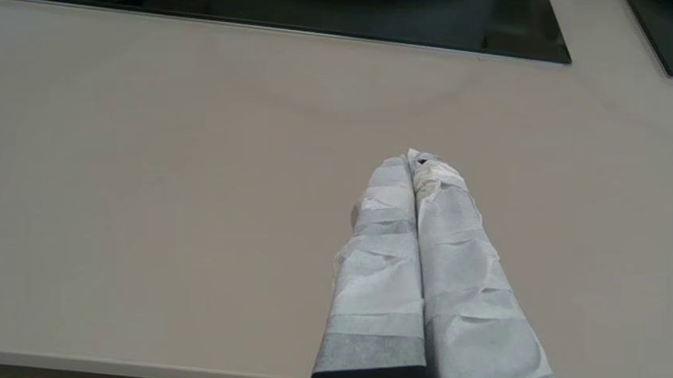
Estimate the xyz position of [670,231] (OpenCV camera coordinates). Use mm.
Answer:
(191, 24, 274)

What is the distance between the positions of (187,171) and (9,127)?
111mm

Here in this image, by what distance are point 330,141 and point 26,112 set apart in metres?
0.183

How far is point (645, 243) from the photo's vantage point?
0.268 metres

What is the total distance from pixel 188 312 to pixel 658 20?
43.8cm

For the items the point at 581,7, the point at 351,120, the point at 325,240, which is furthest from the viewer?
the point at 581,7

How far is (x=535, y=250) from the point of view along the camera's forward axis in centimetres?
26.2

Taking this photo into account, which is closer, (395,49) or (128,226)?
(128,226)

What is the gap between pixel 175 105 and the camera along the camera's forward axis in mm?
324

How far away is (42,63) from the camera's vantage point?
0.344 metres

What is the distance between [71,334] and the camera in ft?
0.745

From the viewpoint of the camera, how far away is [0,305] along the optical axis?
23.4 cm

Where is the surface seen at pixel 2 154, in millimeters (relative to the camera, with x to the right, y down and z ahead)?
(-185, -19, 292)

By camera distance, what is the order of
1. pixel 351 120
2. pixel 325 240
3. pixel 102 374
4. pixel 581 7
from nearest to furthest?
pixel 102 374
pixel 325 240
pixel 351 120
pixel 581 7

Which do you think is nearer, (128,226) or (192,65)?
(128,226)

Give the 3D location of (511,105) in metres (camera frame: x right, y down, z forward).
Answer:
(0.120, -0.057, 0.338)

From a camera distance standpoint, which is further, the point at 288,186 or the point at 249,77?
the point at 249,77

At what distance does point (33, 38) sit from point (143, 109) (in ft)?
0.368

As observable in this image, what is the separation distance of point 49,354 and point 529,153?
0.275 meters

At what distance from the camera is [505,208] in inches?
11.03

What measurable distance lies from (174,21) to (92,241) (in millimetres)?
194

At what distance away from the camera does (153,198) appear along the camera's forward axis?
277 millimetres

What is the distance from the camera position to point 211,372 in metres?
0.218
